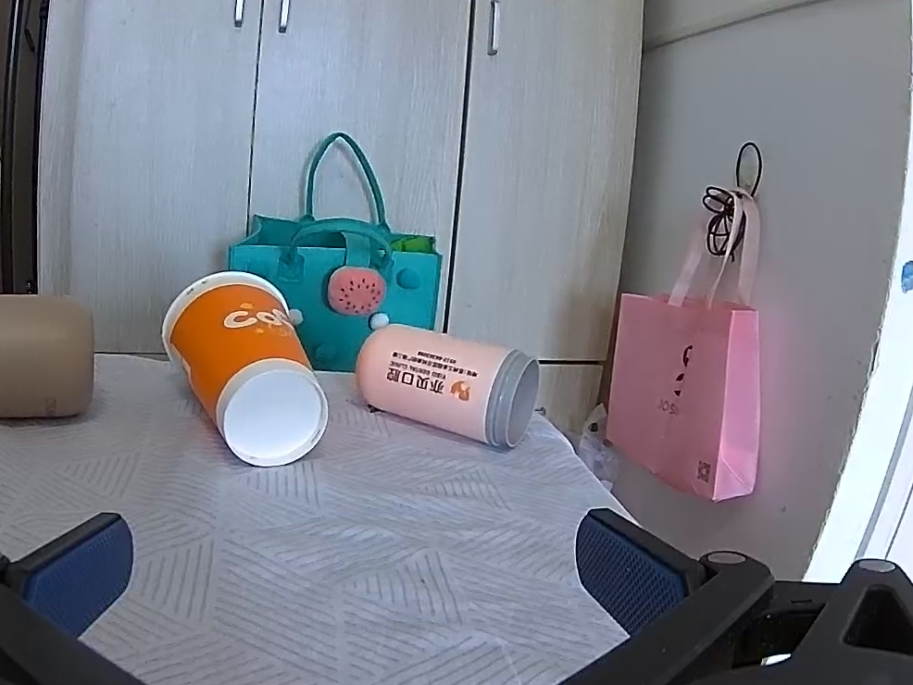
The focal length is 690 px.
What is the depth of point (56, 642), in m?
0.066
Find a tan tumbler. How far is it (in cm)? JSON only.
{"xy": [8, 358], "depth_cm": 35.9}
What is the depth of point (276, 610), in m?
0.252
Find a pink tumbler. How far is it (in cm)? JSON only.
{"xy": [446, 384], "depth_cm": 41.9}
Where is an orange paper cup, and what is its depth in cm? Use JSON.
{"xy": [247, 379], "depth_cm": 35.2}
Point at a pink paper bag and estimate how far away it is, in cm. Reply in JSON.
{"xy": [687, 393], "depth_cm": 89.4}
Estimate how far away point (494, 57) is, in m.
1.071
